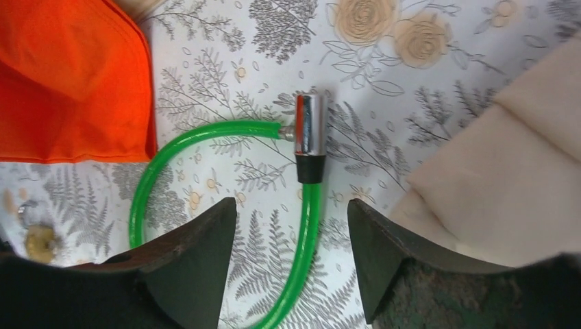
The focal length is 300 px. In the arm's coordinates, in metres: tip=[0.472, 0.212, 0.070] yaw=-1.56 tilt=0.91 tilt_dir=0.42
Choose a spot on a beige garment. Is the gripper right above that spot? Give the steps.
Beige garment: pixel (497, 184)
Where the gripper would land: (334, 189)
Error right in the image ≈ 0.089 m
Error up in the image ≈ 0.012 m
Image right, in the arm's axes = (cos(yaw), sin(yaw)) = (cos(-1.56), sin(-1.56)) = (0.011, -1.000)
Image up, in the arm's axes = (-sin(yaw), cos(yaw)) = (1.000, 0.011)
Move = error right × image right + error up × image up = 0.089 × (0.011, -1.000) + 0.012 × (1.000, 0.011) = (0.013, -0.089) m
Goal = tip + move = (0.472, 0.212) + (0.013, -0.089) = (0.485, 0.123) m
Distance to move = √(0.013² + (-0.089)²) = 0.090 m
Lined up (within 0.02 m)? 0.090 ≥ 0.02, so no
